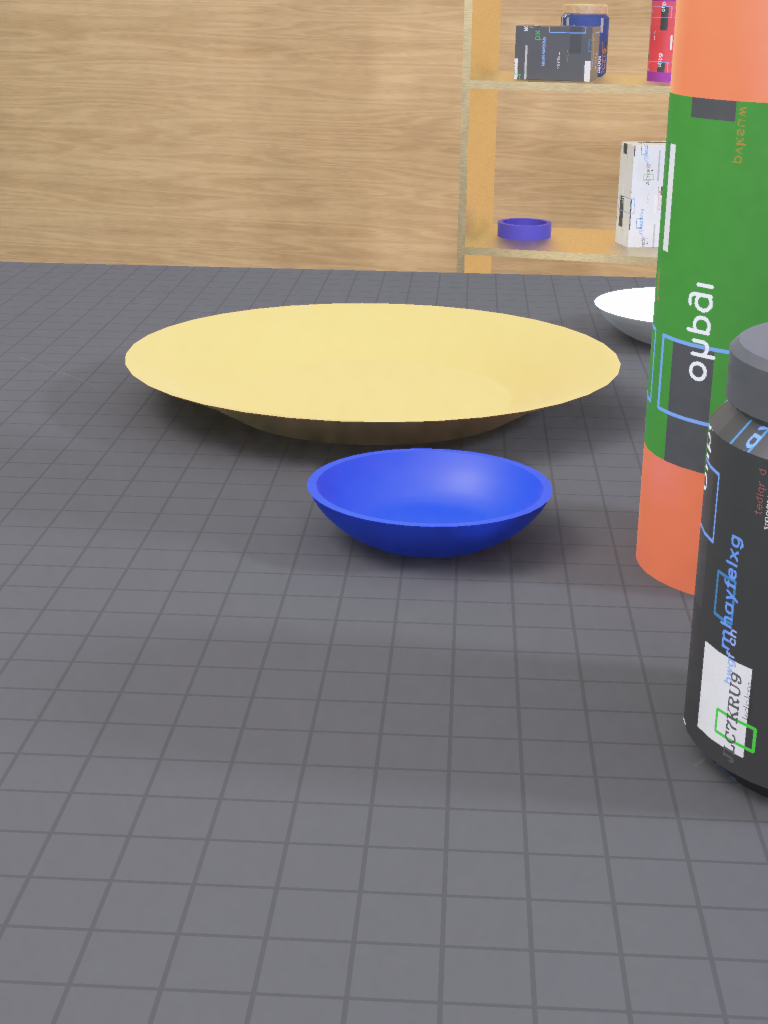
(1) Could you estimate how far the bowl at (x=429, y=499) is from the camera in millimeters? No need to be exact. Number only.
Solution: 546
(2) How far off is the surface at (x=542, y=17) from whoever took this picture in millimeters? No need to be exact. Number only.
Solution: 3068
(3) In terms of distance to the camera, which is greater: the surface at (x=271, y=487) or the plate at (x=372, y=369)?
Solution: plate at (x=372, y=369)
